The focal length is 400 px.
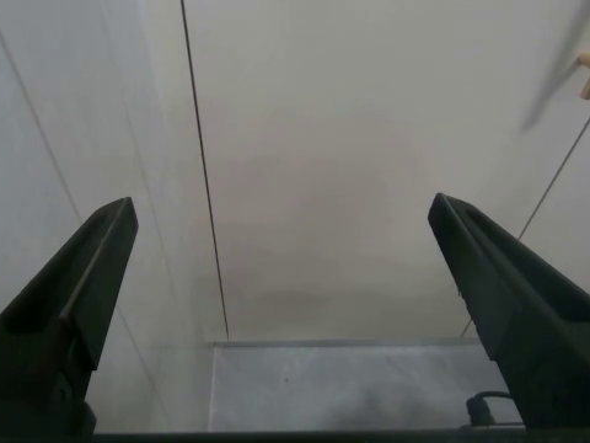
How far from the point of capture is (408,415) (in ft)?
2.263

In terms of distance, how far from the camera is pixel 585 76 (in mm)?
363

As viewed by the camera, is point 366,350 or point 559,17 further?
point 366,350

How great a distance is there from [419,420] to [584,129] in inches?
20.23

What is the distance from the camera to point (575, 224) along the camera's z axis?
0.490m

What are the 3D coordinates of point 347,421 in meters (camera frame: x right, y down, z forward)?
(0.085, 0.331, 0.671)

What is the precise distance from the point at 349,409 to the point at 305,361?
107mm

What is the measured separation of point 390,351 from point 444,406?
122mm

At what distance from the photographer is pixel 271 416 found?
65.8 cm

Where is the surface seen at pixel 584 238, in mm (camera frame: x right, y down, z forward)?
(342, 20, 509)

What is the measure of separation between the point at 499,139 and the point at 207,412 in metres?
0.560

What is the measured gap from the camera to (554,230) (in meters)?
0.493

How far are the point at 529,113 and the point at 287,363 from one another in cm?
53.6

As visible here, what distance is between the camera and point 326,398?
0.688 m

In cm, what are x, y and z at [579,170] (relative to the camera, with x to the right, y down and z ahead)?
(28.7, -5.2, 43.4)

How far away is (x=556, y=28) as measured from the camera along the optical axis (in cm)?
33.1

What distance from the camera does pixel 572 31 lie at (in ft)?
1.097

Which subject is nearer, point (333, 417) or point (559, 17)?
point (559, 17)

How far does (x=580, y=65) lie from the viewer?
0.355m

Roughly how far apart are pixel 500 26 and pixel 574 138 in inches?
5.96
